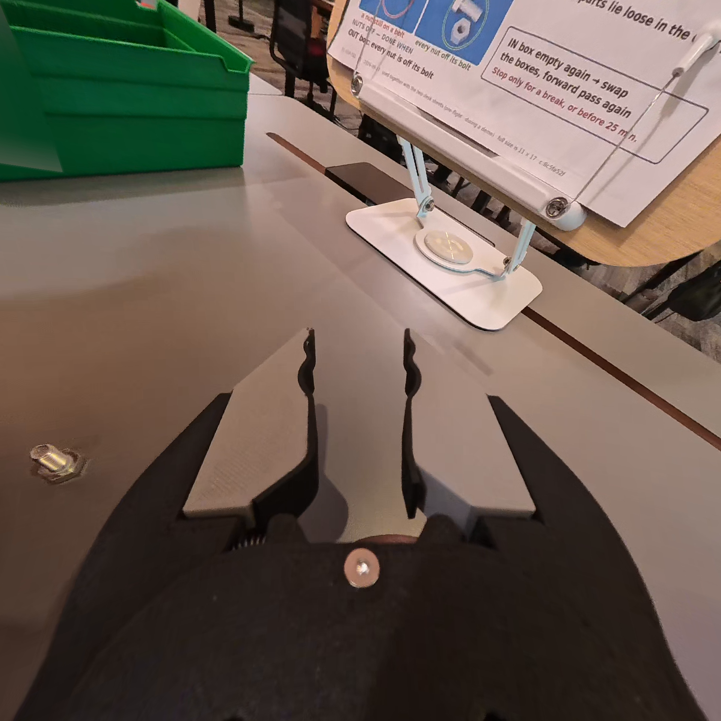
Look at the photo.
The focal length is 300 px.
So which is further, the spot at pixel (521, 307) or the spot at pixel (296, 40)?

the spot at pixel (296, 40)

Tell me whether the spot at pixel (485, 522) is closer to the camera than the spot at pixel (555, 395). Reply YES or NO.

YES

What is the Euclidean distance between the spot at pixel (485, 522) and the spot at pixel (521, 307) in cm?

33.1 cm

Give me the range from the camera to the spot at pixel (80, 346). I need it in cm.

18.8 cm

